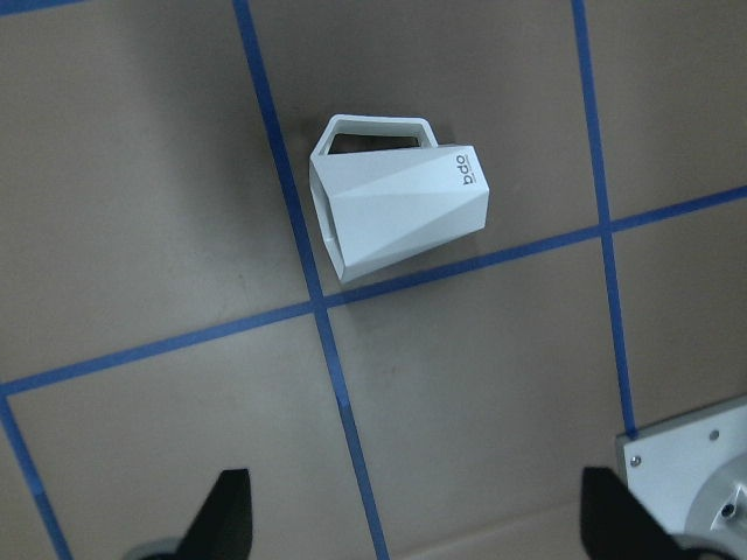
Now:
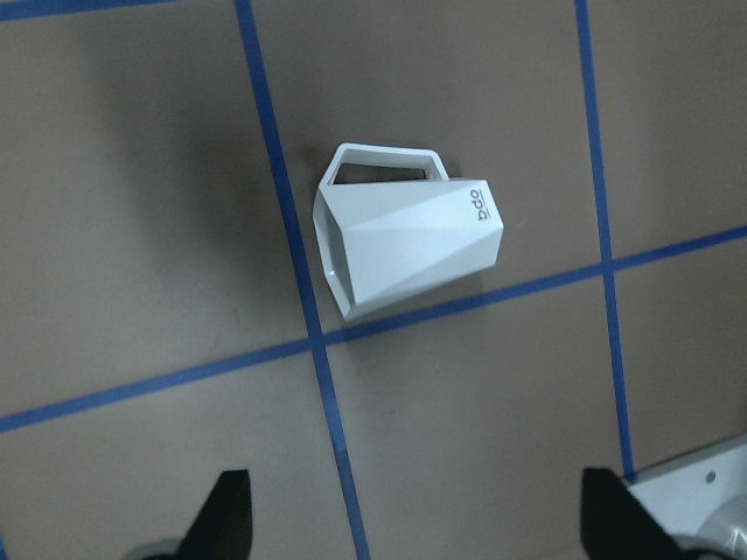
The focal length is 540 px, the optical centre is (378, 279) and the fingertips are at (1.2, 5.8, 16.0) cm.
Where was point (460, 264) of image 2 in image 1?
[449, 227]
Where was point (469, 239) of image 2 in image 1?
[456, 203]
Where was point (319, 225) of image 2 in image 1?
[315, 194]
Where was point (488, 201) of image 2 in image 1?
[474, 165]
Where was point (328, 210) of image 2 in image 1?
[319, 179]
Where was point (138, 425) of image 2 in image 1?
[156, 381]
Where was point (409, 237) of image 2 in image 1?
[396, 202]
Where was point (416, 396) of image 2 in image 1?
[415, 354]
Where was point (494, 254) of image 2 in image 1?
[482, 217]
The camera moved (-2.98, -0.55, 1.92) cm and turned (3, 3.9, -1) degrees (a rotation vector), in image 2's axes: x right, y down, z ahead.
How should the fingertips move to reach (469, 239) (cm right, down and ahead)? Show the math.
Match in image 1: (456, 203)
Lens distortion: small
Without the rotation = (456, 203) rotated by (-3, -3.9, 1) degrees = (419, 233)
Parallax in x = 419 - 469 = -50 px
Pixels from centre = 419 - 378 = 41 px
Depth = (focal length · move right - pixels from centre · move ahead) / parallax = (540 · (-2.98) - 41 · 1.92) / (-50) = (-1609.2 - 78.72) / (-50) = -1687.92 / (-50) = 33.8 cm
Right of the camera = (x - centre x) · depth / focal length = (469 - 378) · 33.8 / 540 = 5.7 cm
Down from the camera = (y - centre y) · depth / focal length = (239 - 279) · 33.8 / 540 = -2.5 cm
Offset = (right, down, depth) - fingertips = (5.7, -2.5, 33.8) - (1.2, 5.8, 16.0) = (4.5, -8.3, 17.8) cm
Between the fingers? no
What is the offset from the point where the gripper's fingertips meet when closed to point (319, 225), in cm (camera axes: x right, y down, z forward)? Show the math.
Match in image 1: (315, 194)
Lens distortion: small
Without the rotation = (315, 194) rotated by (-3, -3.9, 1) degrees = (279, 221)
Parallax in x = 279 - 319 = -40 px
Pixels from centre = 279 - 378 = -99 px
Depth = (focal length · move right - pixels from centre · move ahead) / parallax = (540 · (-2.98) - (-99) · 1.92) / (-40) = (-1609.2 - (-190.08)) / (-40) = -1419.12 / (-40) = 35.5 cm
Right of the camera = (x - centre x) · depth / focal length = (319 - 378) · 35.5 / 540 = -3.9 cm
Down from the camera = (y - centre y) · depth / focal length = (225 - 279) · 35.5 / 540 = -3.5 cm
Offset = (right, down, depth) - fingertips = (-3.9, -3.5, 35.5) - (1.2, 5.8, 16.0) = (-5.1, -9.3, 19.5) cm
Between the fingers? no
